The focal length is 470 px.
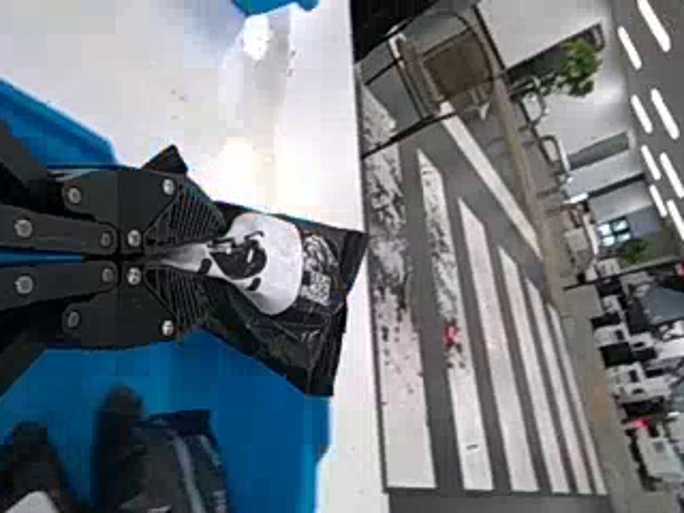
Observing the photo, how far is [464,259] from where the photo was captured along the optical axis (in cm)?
340.2

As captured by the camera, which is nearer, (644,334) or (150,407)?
(150,407)

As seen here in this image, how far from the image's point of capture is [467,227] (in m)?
3.684

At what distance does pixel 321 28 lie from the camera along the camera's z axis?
674 millimetres

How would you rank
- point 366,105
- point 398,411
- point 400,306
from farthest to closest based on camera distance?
point 366,105, point 400,306, point 398,411

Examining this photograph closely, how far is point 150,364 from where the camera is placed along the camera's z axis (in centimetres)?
28.5

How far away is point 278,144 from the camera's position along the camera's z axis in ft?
1.579

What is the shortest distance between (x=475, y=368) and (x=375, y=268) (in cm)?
114.0

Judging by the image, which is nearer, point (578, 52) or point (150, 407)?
point (150, 407)

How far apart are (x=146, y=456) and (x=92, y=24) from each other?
0.960 feet

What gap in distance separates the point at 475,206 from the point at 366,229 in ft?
7.081

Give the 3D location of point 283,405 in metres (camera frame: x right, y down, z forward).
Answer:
(-0.036, 0.092, 0.290)

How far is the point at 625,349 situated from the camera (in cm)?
647.1

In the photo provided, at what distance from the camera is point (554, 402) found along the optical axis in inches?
163.13

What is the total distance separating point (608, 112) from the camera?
6.761 meters

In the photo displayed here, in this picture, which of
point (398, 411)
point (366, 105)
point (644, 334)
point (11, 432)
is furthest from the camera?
point (644, 334)

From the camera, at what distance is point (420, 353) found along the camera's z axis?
234.0 cm

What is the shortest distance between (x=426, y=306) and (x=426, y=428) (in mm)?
690

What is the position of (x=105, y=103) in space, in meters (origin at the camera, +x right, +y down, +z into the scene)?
(-0.159, -0.103, 0.321)

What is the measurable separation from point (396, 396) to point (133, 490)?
75.43 inches

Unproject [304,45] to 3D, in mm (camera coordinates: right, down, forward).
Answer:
(-48, -276, 609)

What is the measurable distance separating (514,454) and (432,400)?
1.085 meters

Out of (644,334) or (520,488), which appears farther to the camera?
(644,334)
